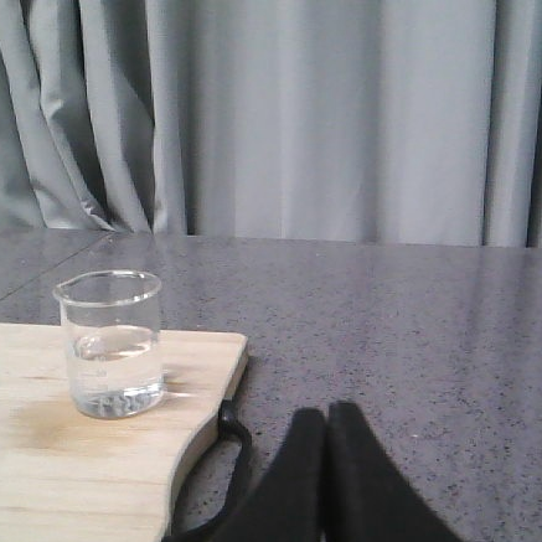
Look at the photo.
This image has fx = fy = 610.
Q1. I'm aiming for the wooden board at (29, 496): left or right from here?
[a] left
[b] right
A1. a

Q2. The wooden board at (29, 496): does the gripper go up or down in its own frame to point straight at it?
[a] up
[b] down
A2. b

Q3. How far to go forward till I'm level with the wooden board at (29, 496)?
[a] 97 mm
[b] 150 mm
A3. a

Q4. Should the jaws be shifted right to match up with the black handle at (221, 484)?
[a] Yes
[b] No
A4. b

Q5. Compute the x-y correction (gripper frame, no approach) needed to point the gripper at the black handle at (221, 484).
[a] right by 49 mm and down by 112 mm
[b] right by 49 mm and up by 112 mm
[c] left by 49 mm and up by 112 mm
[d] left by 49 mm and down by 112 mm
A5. d

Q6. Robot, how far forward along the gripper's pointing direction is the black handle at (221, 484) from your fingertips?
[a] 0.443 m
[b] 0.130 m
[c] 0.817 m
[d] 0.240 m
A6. b

